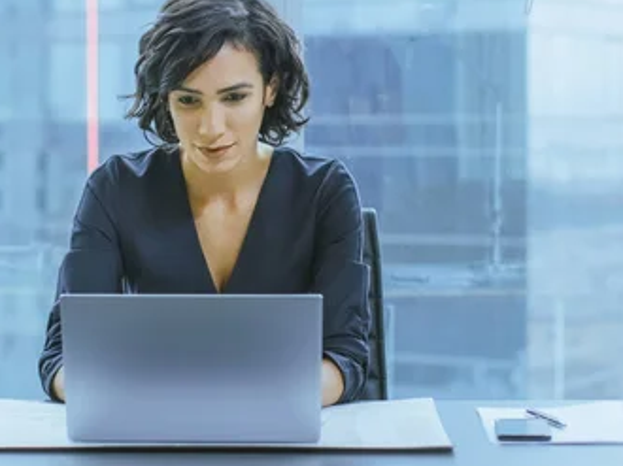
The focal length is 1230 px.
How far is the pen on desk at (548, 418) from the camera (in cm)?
163.1
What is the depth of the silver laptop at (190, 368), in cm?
140.2
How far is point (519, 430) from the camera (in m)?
1.536
